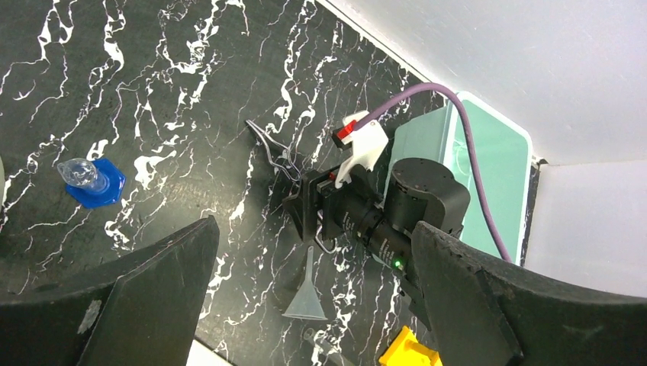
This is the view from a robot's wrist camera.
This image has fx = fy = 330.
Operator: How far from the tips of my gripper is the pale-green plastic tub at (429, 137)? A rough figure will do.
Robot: Roughly 40 cm.
